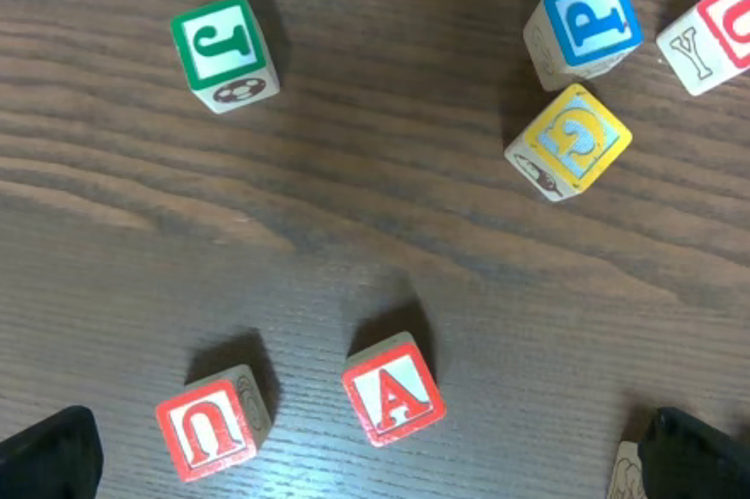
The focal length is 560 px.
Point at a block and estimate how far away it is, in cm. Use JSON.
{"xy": [230, 72], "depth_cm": 20.3}
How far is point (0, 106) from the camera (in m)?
0.23
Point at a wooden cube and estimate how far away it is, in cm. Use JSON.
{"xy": [215, 419], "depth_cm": 19.9}
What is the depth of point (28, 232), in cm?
23.3
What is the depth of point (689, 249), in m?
0.23
